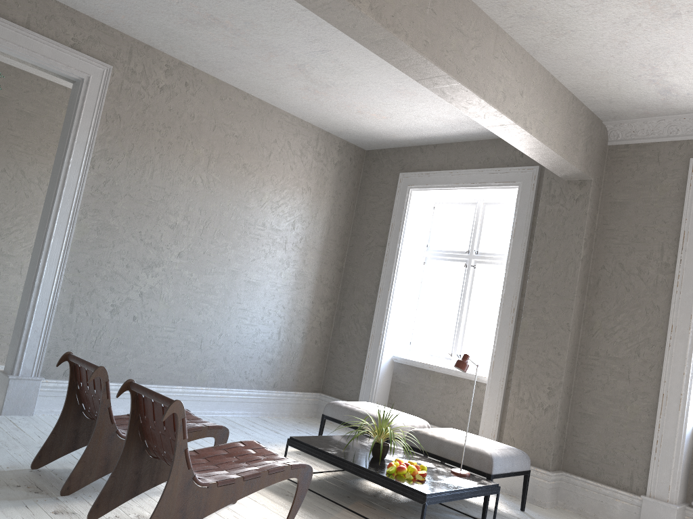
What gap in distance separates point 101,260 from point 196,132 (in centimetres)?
151

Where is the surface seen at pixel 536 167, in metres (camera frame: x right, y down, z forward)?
(1.57, -0.88, 5.73)

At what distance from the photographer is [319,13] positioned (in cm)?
316

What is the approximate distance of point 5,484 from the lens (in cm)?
328

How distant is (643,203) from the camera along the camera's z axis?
5.02m

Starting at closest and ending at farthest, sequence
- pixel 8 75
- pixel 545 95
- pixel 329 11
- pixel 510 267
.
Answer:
pixel 329 11 → pixel 545 95 → pixel 510 267 → pixel 8 75

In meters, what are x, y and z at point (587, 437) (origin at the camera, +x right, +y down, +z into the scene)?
(1.78, 1.47, 4.95)

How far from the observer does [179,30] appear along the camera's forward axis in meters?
4.95

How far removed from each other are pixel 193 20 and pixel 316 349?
3.82 metres

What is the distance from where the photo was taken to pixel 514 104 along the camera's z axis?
164 inches

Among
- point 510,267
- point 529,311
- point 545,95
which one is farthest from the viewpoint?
point 510,267

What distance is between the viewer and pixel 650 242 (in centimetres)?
492

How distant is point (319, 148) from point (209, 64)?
5.53 feet

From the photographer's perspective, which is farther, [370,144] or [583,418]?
[370,144]

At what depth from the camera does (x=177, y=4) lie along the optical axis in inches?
177

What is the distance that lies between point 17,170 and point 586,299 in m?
6.21

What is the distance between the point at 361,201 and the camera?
7.31m

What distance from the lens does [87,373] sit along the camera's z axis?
3623 mm

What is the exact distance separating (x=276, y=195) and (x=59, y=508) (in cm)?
397

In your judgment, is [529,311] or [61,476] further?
[529,311]

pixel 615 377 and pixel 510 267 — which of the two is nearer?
pixel 615 377

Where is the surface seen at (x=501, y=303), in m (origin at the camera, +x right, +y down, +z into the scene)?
(1.23, 0.42, 5.71)

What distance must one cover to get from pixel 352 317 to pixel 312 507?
11.0 feet
